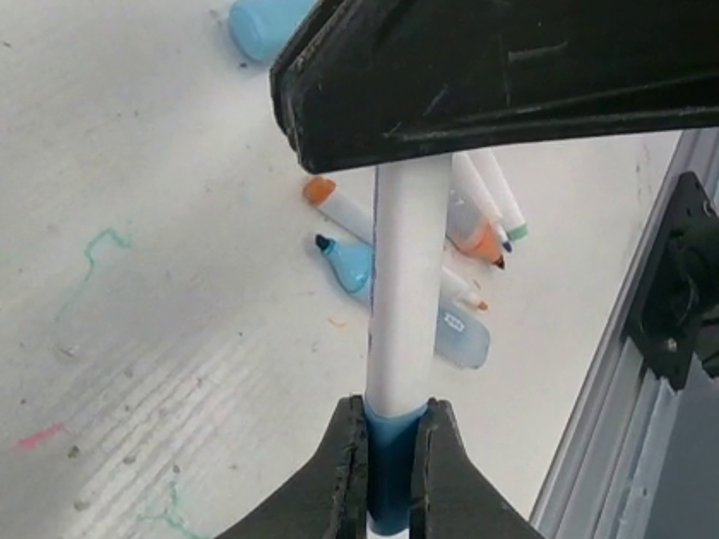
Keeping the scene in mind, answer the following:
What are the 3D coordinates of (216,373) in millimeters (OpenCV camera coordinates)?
(-49, 37, 239)

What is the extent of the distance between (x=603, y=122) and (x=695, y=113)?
0.046 ft

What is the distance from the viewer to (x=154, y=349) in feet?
0.746

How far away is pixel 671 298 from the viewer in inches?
17.65

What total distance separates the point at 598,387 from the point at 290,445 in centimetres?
22.0

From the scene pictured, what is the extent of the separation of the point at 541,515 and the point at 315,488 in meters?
0.271

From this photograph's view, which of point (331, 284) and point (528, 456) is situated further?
point (528, 456)

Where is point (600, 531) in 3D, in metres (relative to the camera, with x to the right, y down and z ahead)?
(0.134, 0.147, 0.354)

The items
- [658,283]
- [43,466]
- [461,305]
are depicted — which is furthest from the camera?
[658,283]

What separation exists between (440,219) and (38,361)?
0.147 metres

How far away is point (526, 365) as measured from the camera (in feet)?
1.153

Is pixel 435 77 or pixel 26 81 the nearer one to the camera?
pixel 435 77

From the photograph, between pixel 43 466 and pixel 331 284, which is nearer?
pixel 43 466

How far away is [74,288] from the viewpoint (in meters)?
0.217

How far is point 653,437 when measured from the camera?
41.0 centimetres

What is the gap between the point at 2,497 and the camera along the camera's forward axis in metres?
0.191

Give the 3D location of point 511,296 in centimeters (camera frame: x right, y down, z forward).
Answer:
(8.2, 1.5, 35.6)

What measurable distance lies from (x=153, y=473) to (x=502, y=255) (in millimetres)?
203

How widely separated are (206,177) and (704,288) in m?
0.357

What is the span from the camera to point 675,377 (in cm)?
43.8

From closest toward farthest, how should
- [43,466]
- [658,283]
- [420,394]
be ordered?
[420,394]
[43,466]
[658,283]

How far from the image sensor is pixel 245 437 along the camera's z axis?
0.787 ft

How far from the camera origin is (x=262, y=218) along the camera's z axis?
0.267 m
